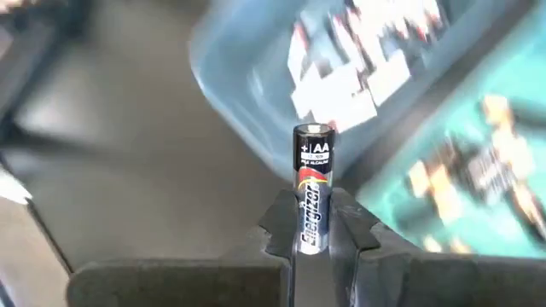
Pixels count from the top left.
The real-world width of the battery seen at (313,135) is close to 0.013 m.
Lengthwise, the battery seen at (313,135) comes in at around 0.048 m.
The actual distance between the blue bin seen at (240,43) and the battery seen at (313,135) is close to 0.181 m.
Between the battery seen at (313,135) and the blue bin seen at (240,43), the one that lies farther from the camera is the blue bin.
